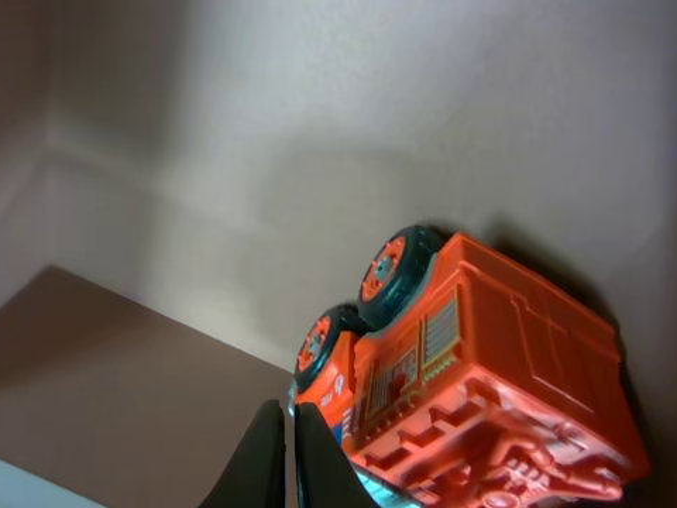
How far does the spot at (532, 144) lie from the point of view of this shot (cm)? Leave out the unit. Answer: 12.9
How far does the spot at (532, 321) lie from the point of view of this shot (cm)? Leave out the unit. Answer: 10.9
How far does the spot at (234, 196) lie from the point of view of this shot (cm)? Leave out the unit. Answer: 15.5
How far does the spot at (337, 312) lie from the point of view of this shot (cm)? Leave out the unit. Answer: 15.5
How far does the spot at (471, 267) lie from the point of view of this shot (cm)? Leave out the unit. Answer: 11.2
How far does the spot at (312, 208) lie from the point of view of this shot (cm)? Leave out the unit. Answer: 15.3
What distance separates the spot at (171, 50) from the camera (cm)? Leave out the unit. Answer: 13.0
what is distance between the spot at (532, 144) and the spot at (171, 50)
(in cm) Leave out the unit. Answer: 10.6
